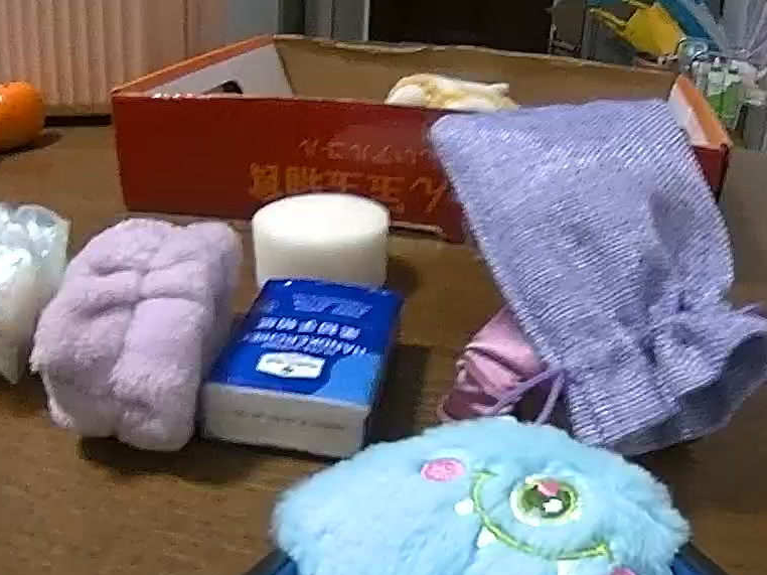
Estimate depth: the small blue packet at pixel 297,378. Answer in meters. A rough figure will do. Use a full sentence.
The small blue packet at pixel 297,378 lies at roughly 0.22 meters from the camera.

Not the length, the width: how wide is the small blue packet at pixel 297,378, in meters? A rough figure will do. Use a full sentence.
The width of the small blue packet at pixel 297,378 is 0.05 meters.

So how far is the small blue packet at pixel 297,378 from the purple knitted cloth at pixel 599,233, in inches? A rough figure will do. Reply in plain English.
Straight-line distance, the small blue packet at pixel 297,378 to the purple knitted cloth at pixel 599,233: 4 inches.

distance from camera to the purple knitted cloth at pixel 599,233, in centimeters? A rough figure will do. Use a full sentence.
Looking through the camera, the purple knitted cloth at pixel 599,233 is about 22 centimeters away.

